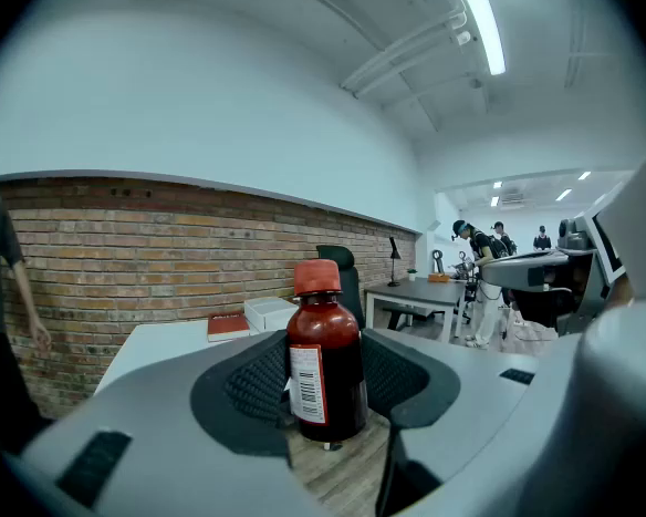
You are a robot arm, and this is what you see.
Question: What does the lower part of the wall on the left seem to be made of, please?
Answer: It seems to be made of bricks.

Question: Work out which of point (x=358, y=255) and the small bottle at pixel (x=326, y=359) is closer to the camera. Answer in a sentence.
Answer: That's the small bottle at pixel (x=326, y=359).

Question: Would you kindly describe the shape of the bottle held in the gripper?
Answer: The bottle is roughly cylindrical, with rounded shoulders narrowing towards its cap.

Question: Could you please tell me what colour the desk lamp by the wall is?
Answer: The desk lamp is black.

Question: distance the small bottle at pixel (x=326, y=359) and point (x=292, y=106)
Measure in mm. Tell me briefly.
Answer: Around 1261 millimetres, point to point.

